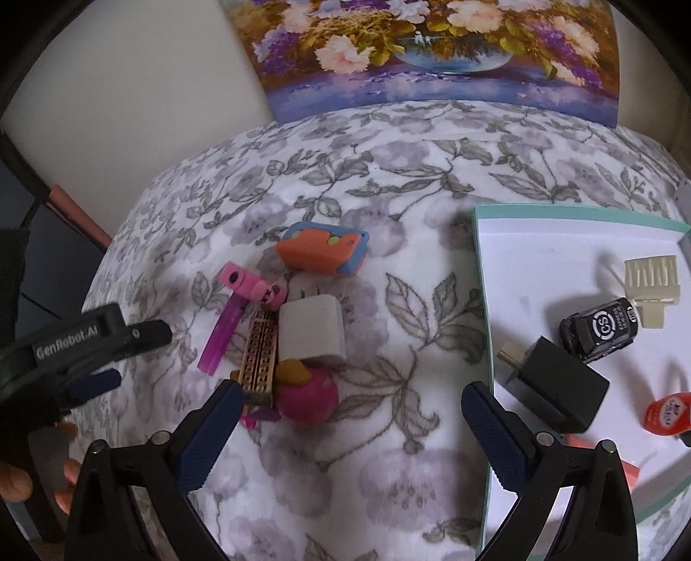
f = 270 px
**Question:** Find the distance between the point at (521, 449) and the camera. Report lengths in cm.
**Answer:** The depth is 5.9 cm.

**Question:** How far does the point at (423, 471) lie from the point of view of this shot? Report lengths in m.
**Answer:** Around 0.130 m.

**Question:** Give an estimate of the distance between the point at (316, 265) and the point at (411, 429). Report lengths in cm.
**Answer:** approx 13.3 cm

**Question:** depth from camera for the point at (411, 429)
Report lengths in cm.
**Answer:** Around 14.3 cm.

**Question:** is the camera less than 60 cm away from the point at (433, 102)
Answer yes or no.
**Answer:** Yes

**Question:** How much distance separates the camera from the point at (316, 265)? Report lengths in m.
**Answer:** The camera is 0.198 m from the point at (316, 265).

